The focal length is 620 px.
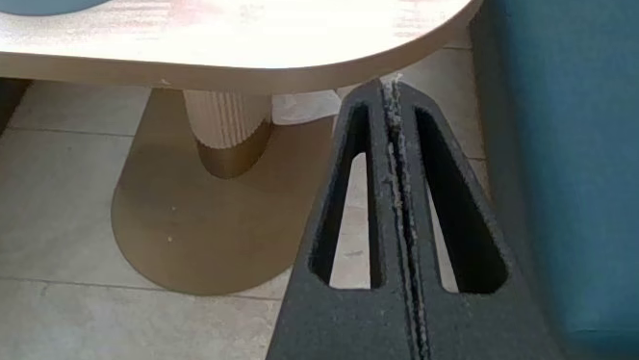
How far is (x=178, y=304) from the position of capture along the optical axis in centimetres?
105.2

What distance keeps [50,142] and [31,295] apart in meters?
0.332

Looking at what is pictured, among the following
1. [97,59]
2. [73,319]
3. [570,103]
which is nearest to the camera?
[97,59]

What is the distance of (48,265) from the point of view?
108.7 centimetres

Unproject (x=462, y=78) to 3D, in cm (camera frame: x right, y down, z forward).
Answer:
(30.5, -21.8, 130.8)

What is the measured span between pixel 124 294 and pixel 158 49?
0.802 meters

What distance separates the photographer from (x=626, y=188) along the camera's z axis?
0.662 m

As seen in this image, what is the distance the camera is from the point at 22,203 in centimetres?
116.1

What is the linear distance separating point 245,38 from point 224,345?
76.0cm

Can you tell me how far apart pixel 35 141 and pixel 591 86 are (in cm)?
103.3

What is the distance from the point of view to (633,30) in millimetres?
813

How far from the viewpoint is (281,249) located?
1.105 meters

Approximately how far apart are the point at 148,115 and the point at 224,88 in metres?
0.996

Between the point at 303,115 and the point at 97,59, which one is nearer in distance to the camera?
the point at 97,59

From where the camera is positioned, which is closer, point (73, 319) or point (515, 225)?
point (515, 225)

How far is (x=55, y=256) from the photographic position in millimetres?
1097

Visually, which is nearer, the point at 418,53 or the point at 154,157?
the point at 418,53

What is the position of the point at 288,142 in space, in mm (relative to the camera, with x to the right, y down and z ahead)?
(-63, -76, 1239)

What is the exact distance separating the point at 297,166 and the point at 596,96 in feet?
1.988

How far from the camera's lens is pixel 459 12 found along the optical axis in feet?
1.185

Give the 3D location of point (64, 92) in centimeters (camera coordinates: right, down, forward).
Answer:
(-54.7, -18.8, 132.6)

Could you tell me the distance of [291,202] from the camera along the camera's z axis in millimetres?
1163

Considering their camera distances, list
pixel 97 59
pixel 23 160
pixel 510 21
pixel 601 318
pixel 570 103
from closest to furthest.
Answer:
pixel 97 59 < pixel 601 318 < pixel 570 103 < pixel 510 21 < pixel 23 160
